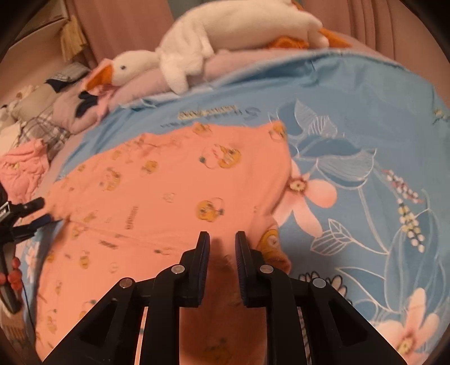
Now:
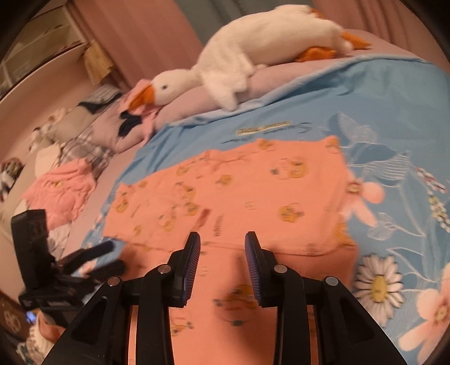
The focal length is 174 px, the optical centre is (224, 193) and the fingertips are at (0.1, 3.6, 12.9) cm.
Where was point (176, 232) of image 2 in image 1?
[95, 221]
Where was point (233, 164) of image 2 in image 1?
[164, 150]
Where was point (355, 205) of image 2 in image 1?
[297, 207]
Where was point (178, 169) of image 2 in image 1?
[114, 153]
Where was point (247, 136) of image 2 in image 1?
[188, 120]
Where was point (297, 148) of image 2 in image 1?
[235, 134]
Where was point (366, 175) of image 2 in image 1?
[317, 172]
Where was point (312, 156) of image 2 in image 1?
[249, 143]
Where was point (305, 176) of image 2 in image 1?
[236, 166]
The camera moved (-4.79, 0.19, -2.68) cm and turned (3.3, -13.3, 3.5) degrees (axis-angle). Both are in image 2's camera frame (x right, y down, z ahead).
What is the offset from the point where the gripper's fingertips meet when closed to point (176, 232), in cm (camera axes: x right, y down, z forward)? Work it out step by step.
Same point in image 1: (95, 221)
Lens distortion: too large to triangulate
Estimated depth ≈ 23.1 cm
Right of the camera ≈ -6.7 cm
Down from the camera ≈ 5.5 cm
From the fingertips = (right, down, depth) - fingertips = (-6.7, 5.5, 23.1) - (0.1, 3.6, 12.9) = (-6.8, 1.9, 10.2) cm
If I closed now, would that point be between the fingertips? no
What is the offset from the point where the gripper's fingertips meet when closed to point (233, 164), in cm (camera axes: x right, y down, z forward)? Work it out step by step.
Same point in image 1: (164, 150)
Lens distortion: too large to triangulate
Estimated depth ≈ 27.1 cm
Right of the camera = (x - centre x) × depth / focal length = (233 - 224) × 27.1 / 174 = 1.4 cm
Down from the camera = (y - centre y) × depth / focal length = (164 - 193) × 27.1 / 174 = -4.5 cm
From the fingertips = (right, down, depth) - fingertips = (1.4, -4.5, 27.1) - (0.1, 3.6, 12.9) = (1.3, -8.1, 14.2) cm
If I closed now, would that point be between the fingertips? no
